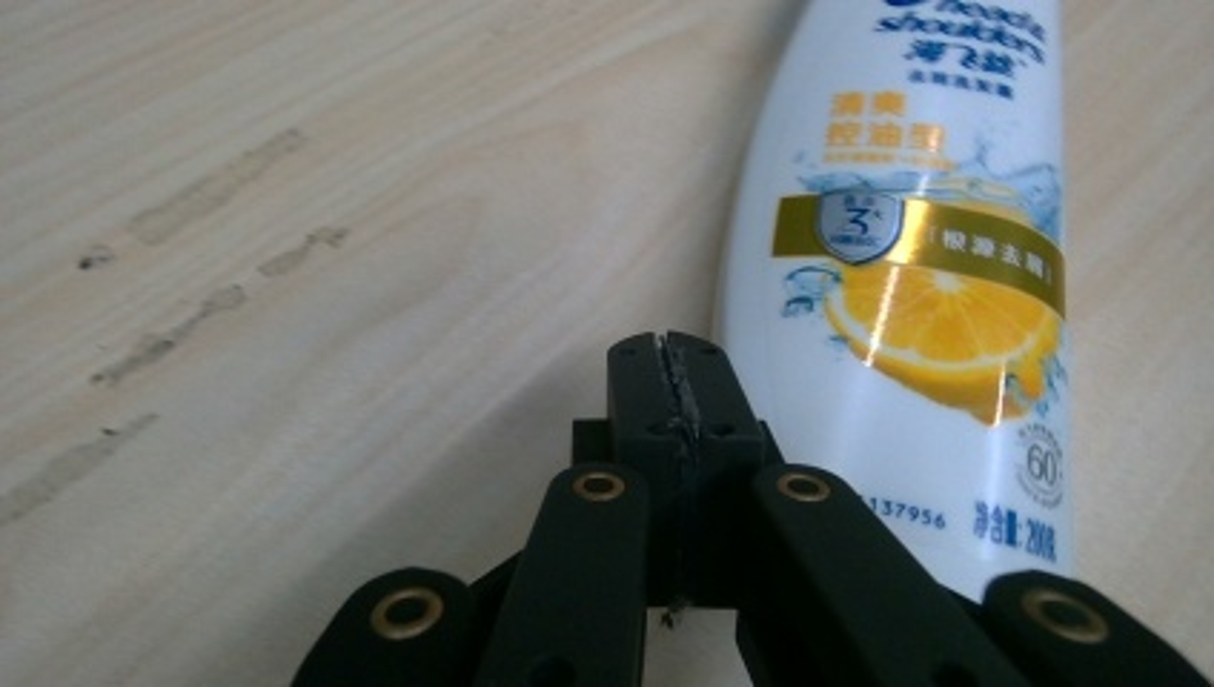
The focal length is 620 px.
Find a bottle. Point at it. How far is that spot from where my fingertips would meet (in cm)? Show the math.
Where the fingertips would meet: pixel (660, 385), depth ~ 11.4 cm
Bottle: pixel (891, 307), depth ~ 11.7 cm
Forward = object depth - fingertip depth = 11.7 - 11.4 = 0.3 cm
Right of the fingertips ~ 4.4 cm
Down from the fingertips ~ -1.4 cm
Straight-line distance = sqrt(forward**2 + right**2 + down**2) = sqrt(0.3**2 + 4.4**2 + (-1.4)**2) = 4.6 cm
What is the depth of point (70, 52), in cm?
13.9
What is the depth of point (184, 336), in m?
0.119
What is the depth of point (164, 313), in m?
0.120
